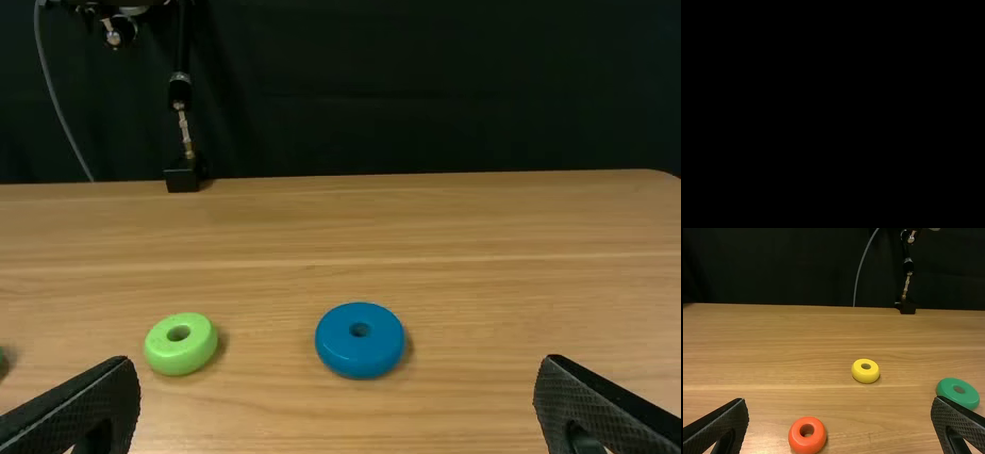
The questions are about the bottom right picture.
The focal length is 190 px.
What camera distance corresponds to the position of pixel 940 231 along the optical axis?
0.62m

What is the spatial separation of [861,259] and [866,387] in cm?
46.6

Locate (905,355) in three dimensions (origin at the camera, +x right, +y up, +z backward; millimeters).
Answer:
(148, -30, -396)

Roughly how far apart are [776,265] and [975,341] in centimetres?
61.8

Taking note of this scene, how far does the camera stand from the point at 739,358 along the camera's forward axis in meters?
0.36

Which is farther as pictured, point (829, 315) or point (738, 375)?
point (829, 315)

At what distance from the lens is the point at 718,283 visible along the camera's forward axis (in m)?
0.65

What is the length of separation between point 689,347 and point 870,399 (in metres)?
0.36

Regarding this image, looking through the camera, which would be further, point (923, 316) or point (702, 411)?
point (923, 316)

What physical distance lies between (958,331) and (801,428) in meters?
0.49

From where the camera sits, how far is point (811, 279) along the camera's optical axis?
66.8 cm

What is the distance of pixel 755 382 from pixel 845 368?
152mm

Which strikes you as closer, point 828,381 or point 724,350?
point 828,381

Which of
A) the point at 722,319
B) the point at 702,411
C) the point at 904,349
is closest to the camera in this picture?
the point at 702,411

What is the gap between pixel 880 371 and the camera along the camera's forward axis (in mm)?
348

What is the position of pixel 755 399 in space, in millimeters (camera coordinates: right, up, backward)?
(-113, -85, -280)

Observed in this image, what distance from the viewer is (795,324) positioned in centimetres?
49.1

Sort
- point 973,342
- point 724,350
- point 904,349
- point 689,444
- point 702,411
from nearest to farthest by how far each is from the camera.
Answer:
1. point 689,444
2. point 702,411
3. point 724,350
4. point 904,349
5. point 973,342

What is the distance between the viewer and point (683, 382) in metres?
0.30

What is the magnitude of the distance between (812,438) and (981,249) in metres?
0.81

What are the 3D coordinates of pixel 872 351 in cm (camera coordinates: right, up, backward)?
(8.1, -2.2, -40.3)

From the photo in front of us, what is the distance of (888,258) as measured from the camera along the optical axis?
0.64m

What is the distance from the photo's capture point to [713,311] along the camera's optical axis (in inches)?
20.96
